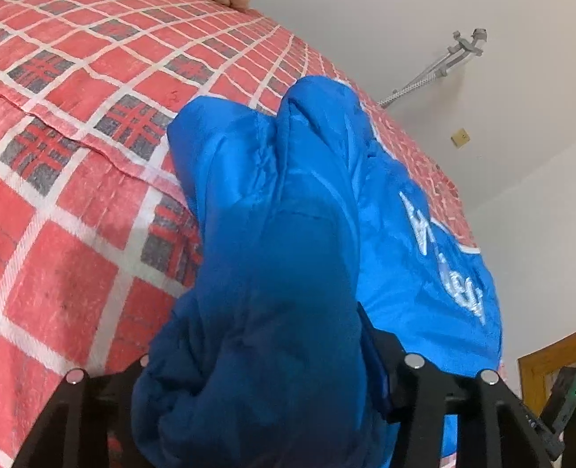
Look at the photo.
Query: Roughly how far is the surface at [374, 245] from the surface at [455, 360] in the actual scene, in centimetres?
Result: 11.2 centimetres.
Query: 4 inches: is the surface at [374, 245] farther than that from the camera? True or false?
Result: True.
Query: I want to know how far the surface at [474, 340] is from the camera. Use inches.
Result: 7.1 inches.
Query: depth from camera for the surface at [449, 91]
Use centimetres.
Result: 96.6 centimetres.
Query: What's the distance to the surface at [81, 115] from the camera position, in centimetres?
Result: 11.0 centimetres.
